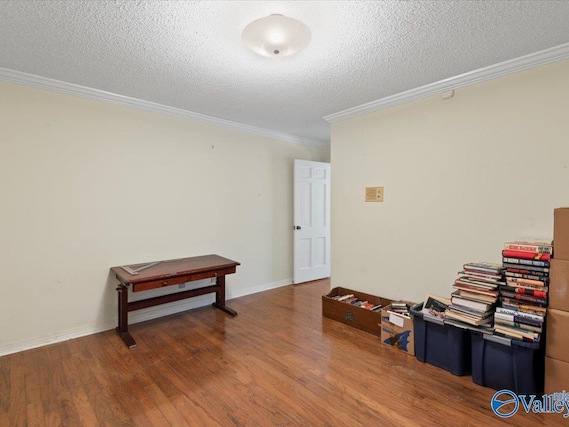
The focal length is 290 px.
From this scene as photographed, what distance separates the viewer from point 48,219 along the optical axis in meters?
2.66

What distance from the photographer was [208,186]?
12.5 ft

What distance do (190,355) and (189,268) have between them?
0.89 metres

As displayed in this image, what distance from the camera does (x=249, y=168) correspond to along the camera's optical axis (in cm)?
426

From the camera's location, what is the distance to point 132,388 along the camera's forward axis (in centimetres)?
205

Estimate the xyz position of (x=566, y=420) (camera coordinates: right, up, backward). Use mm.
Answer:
(1696, -1248, -1813)

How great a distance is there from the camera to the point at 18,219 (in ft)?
8.25

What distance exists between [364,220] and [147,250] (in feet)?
8.38

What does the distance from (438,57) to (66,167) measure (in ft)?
11.3

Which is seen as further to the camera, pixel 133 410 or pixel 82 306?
pixel 82 306

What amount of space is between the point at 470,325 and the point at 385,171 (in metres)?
1.72

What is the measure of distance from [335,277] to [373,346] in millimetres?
1161

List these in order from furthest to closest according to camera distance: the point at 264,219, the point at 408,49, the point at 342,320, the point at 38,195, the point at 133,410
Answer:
the point at 264,219, the point at 342,320, the point at 38,195, the point at 408,49, the point at 133,410

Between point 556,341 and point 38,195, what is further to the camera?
point 38,195

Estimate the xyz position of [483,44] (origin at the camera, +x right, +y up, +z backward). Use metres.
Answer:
(1.43, 1.22, -2.14)

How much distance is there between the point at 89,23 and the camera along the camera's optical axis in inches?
71.5

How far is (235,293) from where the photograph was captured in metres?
4.12

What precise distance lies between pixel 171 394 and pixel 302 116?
3.22 m

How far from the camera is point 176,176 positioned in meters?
3.52

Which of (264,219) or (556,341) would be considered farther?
(264,219)

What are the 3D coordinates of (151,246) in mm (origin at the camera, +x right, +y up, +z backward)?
(-1548, -383, -3326)

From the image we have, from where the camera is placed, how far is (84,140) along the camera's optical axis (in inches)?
112

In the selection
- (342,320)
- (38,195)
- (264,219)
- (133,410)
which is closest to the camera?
(133,410)
